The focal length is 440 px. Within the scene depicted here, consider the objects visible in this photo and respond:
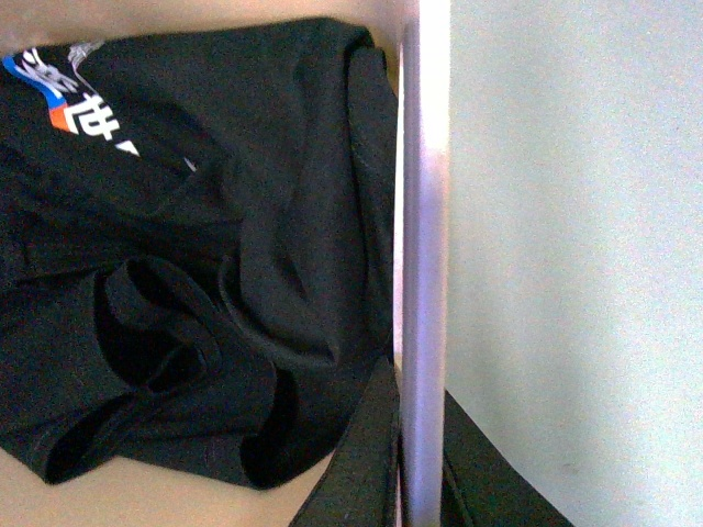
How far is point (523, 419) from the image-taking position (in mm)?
314

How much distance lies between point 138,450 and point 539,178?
1.137ft

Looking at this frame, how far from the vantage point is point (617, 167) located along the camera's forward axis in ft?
1.140

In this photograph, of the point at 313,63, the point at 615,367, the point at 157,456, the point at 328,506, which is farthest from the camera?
the point at 615,367

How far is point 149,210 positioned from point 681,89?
0.417 meters

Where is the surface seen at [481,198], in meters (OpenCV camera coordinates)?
(0.107, -0.058, 0.360)

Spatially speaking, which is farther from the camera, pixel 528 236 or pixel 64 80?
pixel 528 236

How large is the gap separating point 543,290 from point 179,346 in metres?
0.263

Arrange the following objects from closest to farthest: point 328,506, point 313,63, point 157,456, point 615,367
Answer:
point 328,506 → point 313,63 → point 157,456 → point 615,367

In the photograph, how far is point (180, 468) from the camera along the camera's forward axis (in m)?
0.246

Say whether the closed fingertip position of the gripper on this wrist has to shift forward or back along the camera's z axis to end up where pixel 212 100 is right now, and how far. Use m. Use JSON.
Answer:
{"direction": "forward", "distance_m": 0.116}

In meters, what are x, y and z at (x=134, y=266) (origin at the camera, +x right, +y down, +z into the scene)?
(-0.130, -0.002, 0.259)

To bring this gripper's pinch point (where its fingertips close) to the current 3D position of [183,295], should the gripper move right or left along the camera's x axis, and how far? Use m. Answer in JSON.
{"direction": "left", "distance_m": 0.109}

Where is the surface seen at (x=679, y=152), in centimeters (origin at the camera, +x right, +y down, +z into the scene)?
(25.9, -9.3, 34.3)

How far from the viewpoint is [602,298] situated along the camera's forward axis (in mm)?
326

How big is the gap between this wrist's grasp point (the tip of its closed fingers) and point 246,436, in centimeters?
17.8

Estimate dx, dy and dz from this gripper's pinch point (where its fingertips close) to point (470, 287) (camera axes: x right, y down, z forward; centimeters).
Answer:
(8.5, -0.8, 24.4)

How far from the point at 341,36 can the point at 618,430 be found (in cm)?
30.9

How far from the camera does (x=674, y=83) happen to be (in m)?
0.356

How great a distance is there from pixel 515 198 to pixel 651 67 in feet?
0.531

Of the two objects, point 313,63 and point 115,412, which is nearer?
point 313,63

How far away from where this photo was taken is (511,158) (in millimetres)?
364

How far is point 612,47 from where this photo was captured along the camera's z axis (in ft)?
1.221

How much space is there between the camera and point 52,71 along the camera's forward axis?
26.1cm

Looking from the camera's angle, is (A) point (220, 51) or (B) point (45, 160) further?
(B) point (45, 160)

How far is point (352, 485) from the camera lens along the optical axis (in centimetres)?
6.4

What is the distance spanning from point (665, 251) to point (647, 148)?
86 mm
